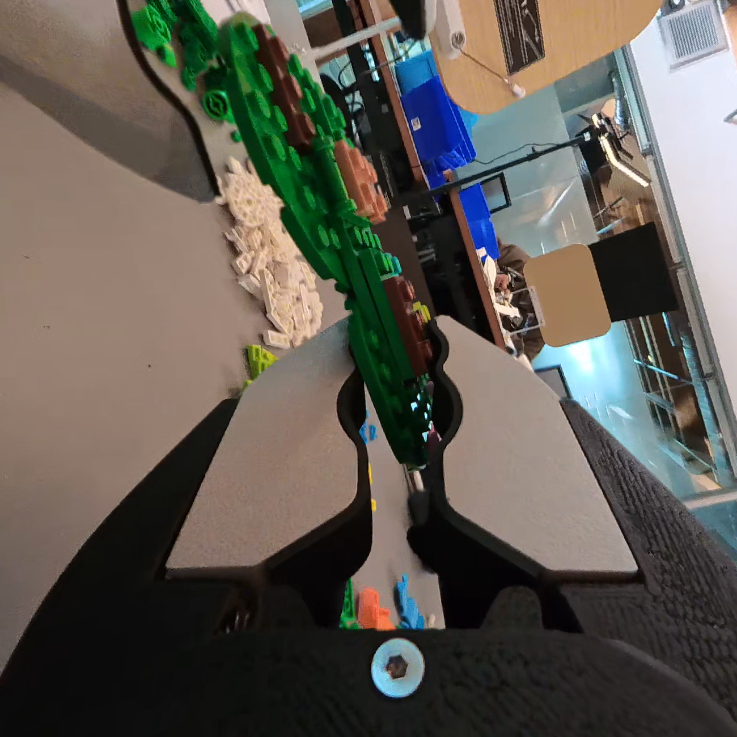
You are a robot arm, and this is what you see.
From where the picture was taken, point x=456, y=303 is about 170.6 cm away.
The z-distance from the camera to point x=287, y=309 is 29.0 cm.
Of point x=122, y=7 and point x=360, y=262, the one with the larger depth is point x=360, y=262.
